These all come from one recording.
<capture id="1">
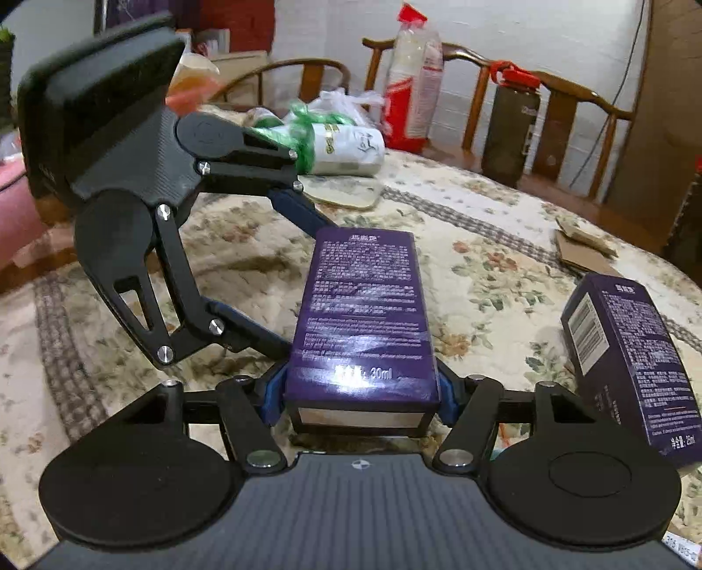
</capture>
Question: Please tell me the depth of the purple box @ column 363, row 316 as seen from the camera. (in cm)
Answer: 13.2 centimetres

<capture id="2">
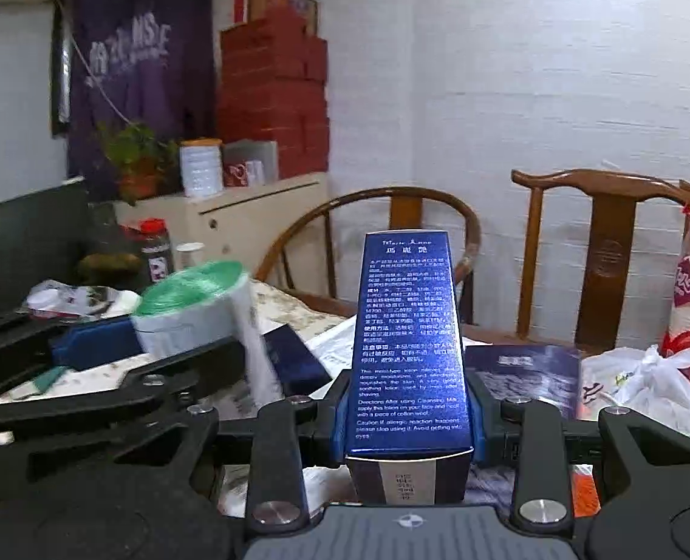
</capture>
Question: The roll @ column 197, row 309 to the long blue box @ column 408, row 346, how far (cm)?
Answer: 8.1 centimetres

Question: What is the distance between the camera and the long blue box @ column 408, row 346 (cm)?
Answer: 12.4 centimetres

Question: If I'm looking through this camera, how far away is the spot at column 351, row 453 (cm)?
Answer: 10.1 centimetres

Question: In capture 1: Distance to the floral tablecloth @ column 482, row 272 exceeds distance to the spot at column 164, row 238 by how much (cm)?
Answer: 11.0 centimetres

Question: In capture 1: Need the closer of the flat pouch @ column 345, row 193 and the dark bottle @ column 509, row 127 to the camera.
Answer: the flat pouch

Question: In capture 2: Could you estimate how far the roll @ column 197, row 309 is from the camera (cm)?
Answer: 16.1 centimetres

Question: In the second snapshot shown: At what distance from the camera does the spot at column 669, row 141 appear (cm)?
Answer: 102.4 centimetres

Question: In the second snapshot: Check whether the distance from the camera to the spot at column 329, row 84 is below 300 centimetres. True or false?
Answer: true

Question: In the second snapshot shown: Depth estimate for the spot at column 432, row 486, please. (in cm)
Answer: 10.3 centimetres

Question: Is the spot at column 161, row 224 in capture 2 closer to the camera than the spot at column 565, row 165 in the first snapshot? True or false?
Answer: true

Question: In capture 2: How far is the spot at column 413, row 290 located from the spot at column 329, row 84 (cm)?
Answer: 164.7 centimetres

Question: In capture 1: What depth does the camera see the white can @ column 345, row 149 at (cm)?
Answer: 32.9 centimetres

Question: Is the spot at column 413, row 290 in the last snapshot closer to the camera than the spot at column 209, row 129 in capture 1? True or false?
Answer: true

